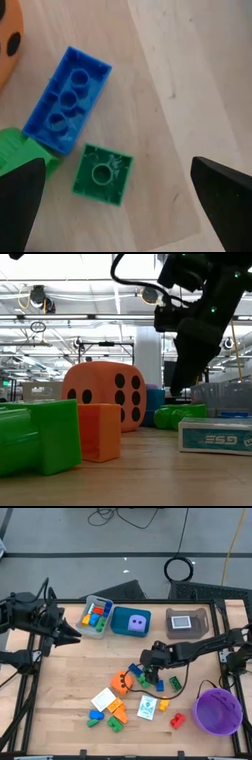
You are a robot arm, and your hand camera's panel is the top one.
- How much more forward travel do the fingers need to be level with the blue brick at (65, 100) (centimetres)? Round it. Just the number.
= 5
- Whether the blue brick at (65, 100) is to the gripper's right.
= no
